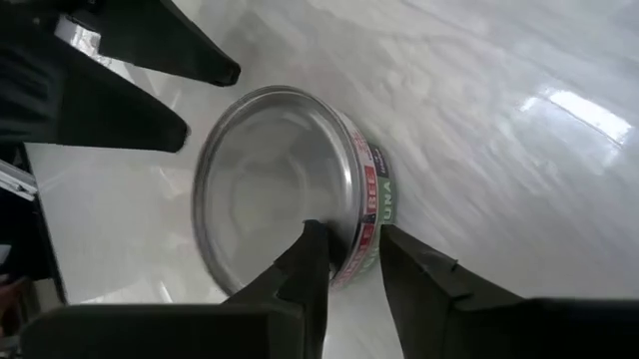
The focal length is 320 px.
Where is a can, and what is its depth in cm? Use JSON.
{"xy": [292, 169], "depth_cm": 11.4}
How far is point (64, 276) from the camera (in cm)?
30.7
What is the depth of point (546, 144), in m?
0.101
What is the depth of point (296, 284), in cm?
6.5
